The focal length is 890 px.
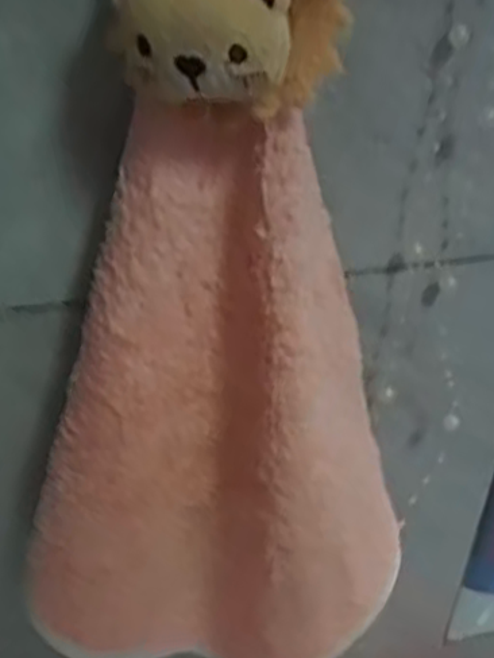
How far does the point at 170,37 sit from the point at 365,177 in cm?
12.7

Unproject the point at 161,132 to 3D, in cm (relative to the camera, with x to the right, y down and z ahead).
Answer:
(-2.8, -6.3, 29.8)

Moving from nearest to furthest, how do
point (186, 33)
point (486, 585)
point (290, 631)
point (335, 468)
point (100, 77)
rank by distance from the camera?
point (186, 33) < point (100, 77) < point (335, 468) < point (290, 631) < point (486, 585)

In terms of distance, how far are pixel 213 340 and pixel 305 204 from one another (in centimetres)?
6.7

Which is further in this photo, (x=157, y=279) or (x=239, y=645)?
(x=239, y=645)

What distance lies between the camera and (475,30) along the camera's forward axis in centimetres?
33.0

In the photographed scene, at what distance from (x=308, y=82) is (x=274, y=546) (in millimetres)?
198

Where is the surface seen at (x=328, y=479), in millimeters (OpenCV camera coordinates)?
(35, 64, 376)

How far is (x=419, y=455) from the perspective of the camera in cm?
45.2

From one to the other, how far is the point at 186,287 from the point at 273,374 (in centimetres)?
4.6

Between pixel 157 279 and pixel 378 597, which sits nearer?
pixel 157 279

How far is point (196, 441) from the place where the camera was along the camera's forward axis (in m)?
0.381

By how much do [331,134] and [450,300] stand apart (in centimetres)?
10.3

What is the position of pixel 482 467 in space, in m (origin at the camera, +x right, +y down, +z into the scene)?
(0.125, 0.074, 0.476)

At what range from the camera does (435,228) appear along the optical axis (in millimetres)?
381

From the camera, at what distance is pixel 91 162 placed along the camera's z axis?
1.044 feet

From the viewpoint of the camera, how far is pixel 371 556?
0.410 metres

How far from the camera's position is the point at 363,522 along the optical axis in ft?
1.321

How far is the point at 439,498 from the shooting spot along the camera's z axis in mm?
485

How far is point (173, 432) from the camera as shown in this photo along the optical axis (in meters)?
0.369

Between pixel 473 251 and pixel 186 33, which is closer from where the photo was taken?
pixel 186 33

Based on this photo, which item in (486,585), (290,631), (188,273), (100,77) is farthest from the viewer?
(486,585)

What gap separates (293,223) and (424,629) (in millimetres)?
344
